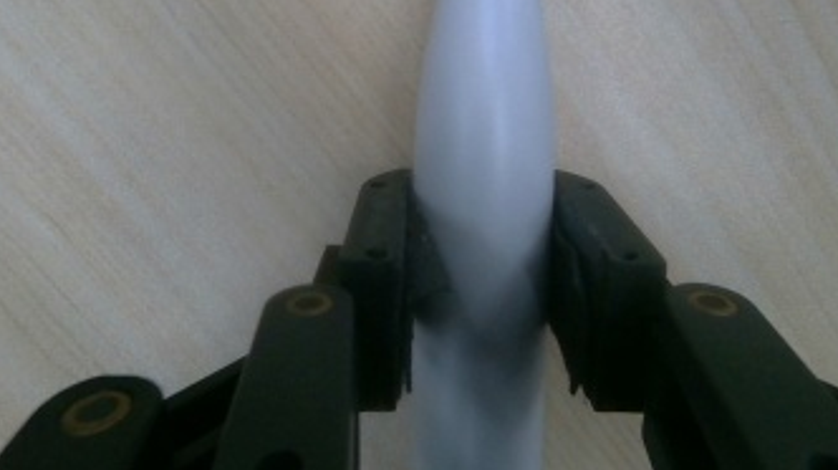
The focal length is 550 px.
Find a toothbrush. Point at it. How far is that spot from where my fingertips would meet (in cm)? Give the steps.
Where the fingertips would meet: at (468, 208), depth ~ 11.2 cm
Toothbrush: at (485, 127), depth ~ 8.0 cm
Forward = object depth - fingertip depth = 8.0 - 11.2 = -3.2 cm
Right of the fingertips ~ 0.0 cm
Down from the fingertips ~ -1.4 cm
Straight-line distance = sqrt(forward**2 + right**2 + down**2) = sqrt((-3.2)**2 + 0.0**2 + (-1.4)**2) = 3.5 cm
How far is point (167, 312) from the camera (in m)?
0.12
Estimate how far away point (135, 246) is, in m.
0.12
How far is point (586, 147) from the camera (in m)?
0.11
